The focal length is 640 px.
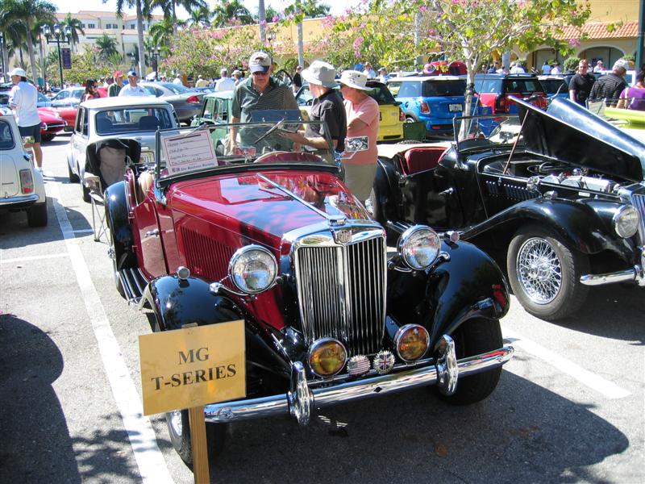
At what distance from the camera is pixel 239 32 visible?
3438 cm

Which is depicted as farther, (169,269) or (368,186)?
(368,186)

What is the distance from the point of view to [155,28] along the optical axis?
63.5 metres

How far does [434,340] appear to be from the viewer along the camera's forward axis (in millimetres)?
3467

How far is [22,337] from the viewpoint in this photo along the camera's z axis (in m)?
5.10

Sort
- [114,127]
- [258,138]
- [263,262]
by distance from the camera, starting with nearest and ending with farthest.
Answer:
[263,262], [258,138], [114,127]

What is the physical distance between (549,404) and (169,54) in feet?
160

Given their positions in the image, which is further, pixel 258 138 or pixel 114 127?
pixel 114 127

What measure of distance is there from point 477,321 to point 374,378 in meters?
0.90

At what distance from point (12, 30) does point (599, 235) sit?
2669 inches

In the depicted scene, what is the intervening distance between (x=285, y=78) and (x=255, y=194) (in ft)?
72.9

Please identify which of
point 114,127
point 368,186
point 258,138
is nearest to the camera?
point 258,138

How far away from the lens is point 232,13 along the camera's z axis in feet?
197

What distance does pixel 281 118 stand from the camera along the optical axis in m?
5.09

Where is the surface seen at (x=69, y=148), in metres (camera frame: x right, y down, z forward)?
(-4.68, -1.73, 11.82)

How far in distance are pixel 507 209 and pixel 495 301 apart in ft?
6.62

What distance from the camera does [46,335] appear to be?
5.12 meters

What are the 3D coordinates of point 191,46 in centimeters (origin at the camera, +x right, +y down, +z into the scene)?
(-715, -1067, 3481)

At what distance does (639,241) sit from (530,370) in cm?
147

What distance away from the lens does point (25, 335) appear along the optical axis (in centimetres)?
512

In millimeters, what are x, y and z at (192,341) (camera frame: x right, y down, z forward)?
(-544, 416, 2664)

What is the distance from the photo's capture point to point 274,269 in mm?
3281

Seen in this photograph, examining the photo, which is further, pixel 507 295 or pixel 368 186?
pixel 368 186
